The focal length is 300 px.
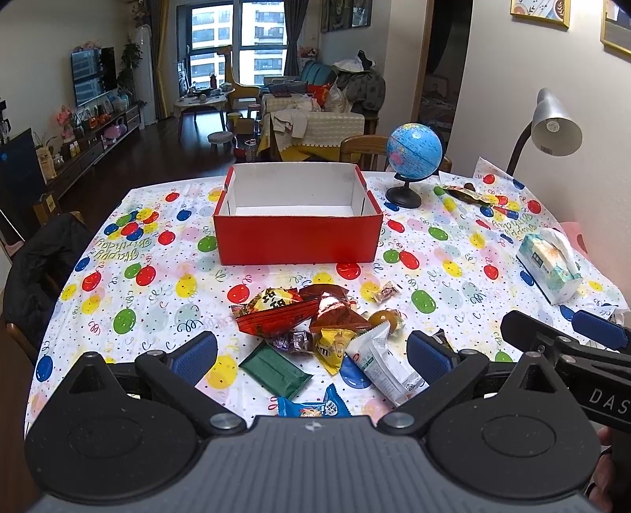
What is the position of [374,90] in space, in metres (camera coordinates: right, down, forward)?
(0.468, -1.301, 1.926)

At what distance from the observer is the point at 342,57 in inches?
105.79

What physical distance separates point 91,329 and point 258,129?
2.993 meters

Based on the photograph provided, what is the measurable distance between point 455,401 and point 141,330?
1.472ft

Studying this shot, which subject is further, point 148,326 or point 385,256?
point 385,256

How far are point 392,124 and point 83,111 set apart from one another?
132.57 inches

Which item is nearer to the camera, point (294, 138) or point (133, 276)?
point (133, 276)

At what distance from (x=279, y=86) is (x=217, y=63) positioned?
7.487 ft

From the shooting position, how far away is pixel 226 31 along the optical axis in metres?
3.541

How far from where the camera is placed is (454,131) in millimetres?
1232

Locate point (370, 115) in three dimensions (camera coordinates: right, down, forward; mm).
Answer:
(454, -1149, 2063)

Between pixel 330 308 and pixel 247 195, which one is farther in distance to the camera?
pixel 247 195

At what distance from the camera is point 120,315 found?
1.332ft

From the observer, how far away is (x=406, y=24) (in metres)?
1.592

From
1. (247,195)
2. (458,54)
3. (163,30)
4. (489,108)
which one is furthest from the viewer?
(458,54)

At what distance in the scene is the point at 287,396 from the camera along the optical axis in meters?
0.334

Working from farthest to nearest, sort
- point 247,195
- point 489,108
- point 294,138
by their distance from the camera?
point 294,138 > point 489,108 > point 247,195

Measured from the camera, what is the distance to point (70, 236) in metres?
0.591

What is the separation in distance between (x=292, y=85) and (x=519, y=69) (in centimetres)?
238.2

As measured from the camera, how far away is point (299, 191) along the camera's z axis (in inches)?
25.64

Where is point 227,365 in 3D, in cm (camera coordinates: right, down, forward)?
(-11.4, 13.6, 36.7)

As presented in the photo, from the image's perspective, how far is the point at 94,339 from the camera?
364 millimetres

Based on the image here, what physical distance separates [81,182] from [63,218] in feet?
8.279
